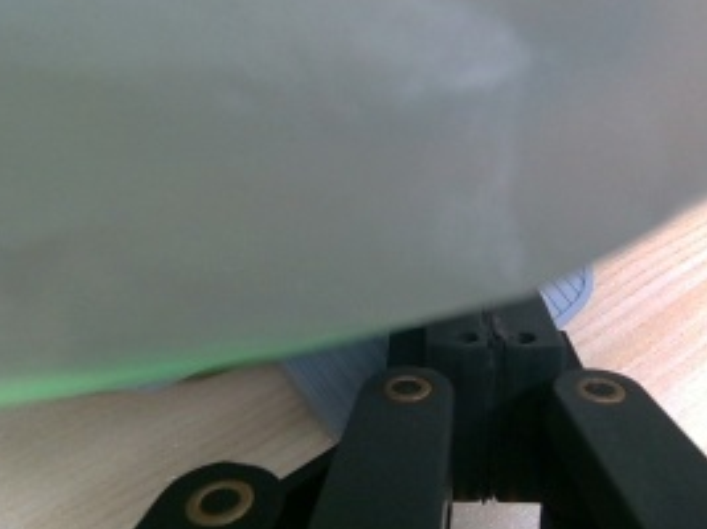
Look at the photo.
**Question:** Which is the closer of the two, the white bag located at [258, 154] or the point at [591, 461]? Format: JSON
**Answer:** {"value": "point at [591, 461]"}

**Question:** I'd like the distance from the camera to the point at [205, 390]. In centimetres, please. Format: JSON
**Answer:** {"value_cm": 11.4}

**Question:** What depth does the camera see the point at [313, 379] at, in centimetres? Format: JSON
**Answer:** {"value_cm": 10.0}

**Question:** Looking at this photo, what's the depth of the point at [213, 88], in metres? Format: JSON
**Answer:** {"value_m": 0.153}

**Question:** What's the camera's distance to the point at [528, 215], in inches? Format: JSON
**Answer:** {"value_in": 5.7}

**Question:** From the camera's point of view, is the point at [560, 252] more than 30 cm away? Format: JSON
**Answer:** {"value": false}

